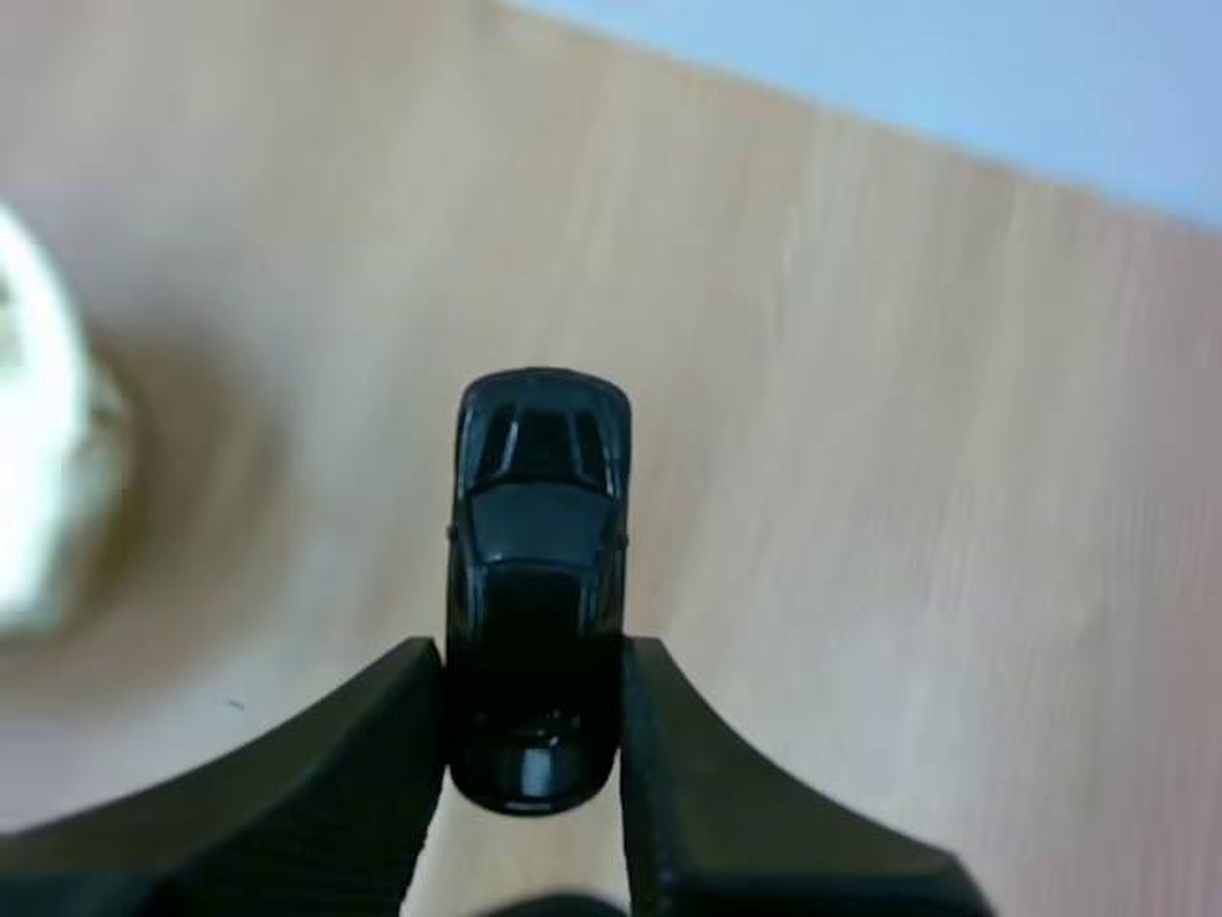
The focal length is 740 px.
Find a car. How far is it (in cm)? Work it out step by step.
Position in the image: (545, 434)
Endpoints: (526, 815), (545, 370)
Size in pixels = √((545 − 526)² + (815 − 370)²) = 445 px
Physical size ≈ 6.8 cm
Distance = focal length × physical size / size in pixels = 740 × 6.8 / 445 = 11.3 cm
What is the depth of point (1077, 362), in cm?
26.6
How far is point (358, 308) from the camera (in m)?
0.251
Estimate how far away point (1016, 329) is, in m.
0.267
